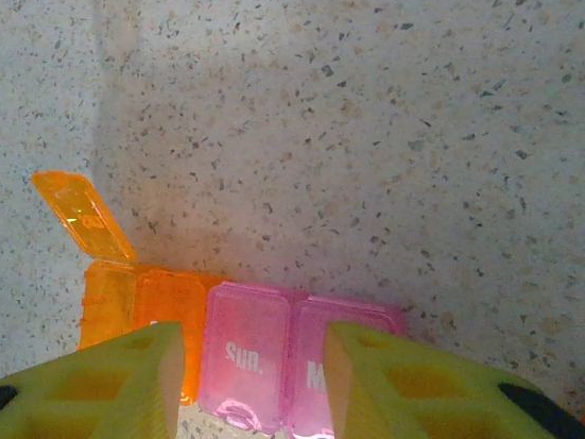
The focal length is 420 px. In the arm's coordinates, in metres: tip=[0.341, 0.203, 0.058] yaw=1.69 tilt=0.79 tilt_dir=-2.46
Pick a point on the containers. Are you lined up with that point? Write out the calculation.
Containers: pixel (245, 349)
Spot straight below the gripper: (292, 328)
Offset right in the image ≈ -0.014 m
Offset up in the image ≈ -0.006 m
Image right, in the arm's axes = (cos(yaw), sin(yaw)) = (cos(1.69), sin(1.69)) = (-0.119, 0.993)
Image up, in the arm's axes = (-sin(yaw), cos(yaw)) = (-0.993, -0.119)
Move = offset right × image right + offset up × image up = -0.014 × (-0.119, 0.993) + (-0.006) × (-0.993, -0.119) = (0.008, -0.013) m
Goal = tip + move = (0.341, 0.203) + (0.008, -0.013) = (0.349, 0.190) m
Distance to move = √(0.008² + (-0.013)²) = 0.015 m
Lined up (within 0.02 m)? 0.015 < 0.02, so yes
